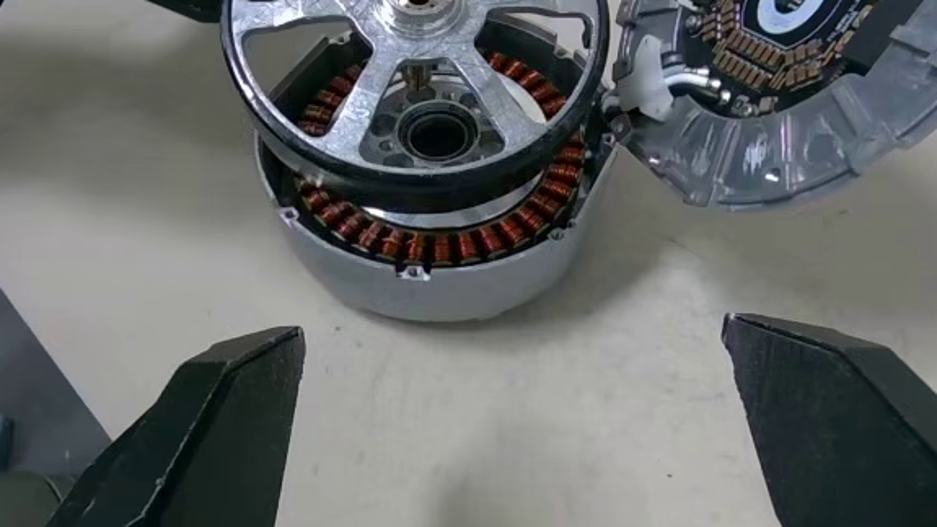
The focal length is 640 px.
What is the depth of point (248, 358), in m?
0.08
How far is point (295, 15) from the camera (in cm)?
13.2
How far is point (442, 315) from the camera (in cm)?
15.7
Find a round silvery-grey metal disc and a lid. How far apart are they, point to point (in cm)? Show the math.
Round silvery-grey metal disc: pixel (427, 26), depth ≈ 13.1 cm
Lid: pixel (797, 35), depth ≈ 12.8 cm
Gap across the image ≈ 7.5 cm
Depth gap = 13.1 - 12.8 = 0.3 cm
Distance = √(gap across the image² + depth gap²) = √(7.5² + 0.3²) = 7.5 cm
